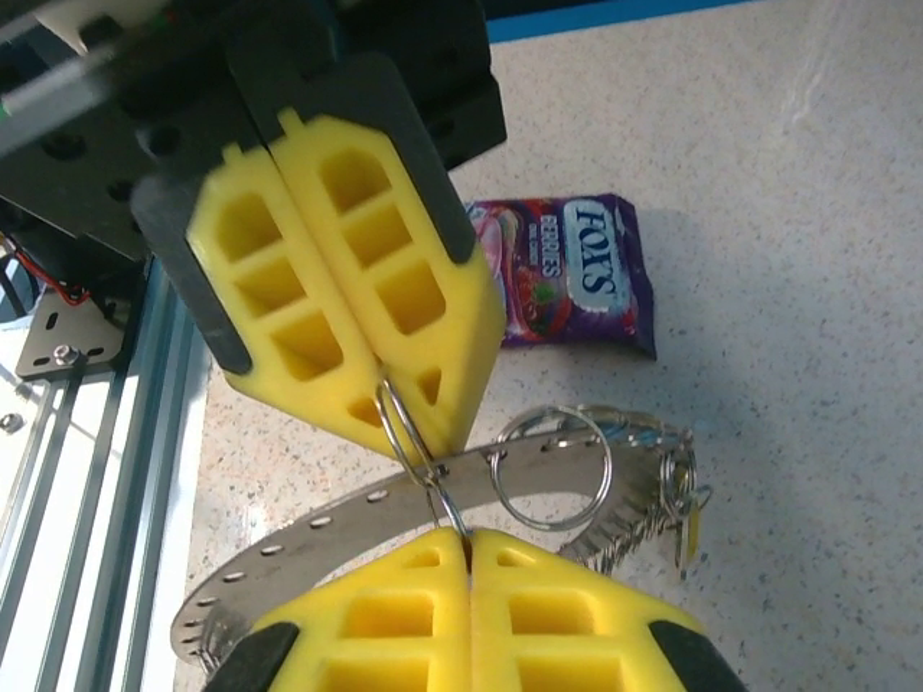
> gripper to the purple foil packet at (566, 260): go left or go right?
right
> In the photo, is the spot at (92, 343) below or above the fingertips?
above
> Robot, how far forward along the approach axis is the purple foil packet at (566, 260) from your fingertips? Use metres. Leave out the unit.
0.267
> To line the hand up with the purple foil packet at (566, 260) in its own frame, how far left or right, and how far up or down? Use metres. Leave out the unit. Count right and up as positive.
[0.060, -0.031]
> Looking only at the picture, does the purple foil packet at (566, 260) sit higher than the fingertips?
yes
